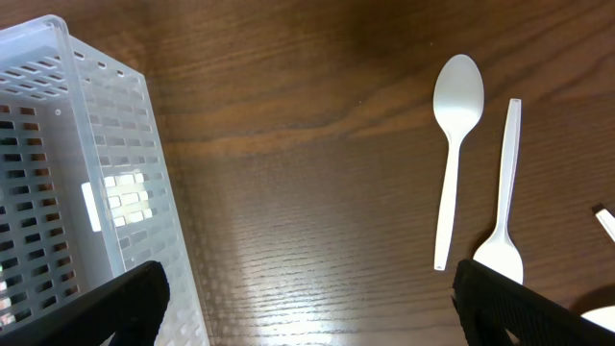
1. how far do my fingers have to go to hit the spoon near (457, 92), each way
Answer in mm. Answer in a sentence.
The arm brings its fingertips to the spoon near (457, 92) by translating the gripper 116 mm right, 28 mm up and 170 mm forward.
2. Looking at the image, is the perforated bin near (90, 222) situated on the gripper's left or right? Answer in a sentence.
From the hand's current position, the perforated bin near (90, 222) is to the left.
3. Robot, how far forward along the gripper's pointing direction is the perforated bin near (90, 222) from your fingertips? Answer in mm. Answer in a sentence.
To be level with the perforated bin near (90, 222), the gripper must still advance 164 mm.
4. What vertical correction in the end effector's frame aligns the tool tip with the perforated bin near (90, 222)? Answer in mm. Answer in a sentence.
For the arm to point straight at the perforated bin near (90, 222), its up/down shift in the end effector's frame is 88 mm down.
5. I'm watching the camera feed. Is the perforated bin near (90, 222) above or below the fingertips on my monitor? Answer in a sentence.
The perforated bin near (90, 222) appears above the fingertips in the image.
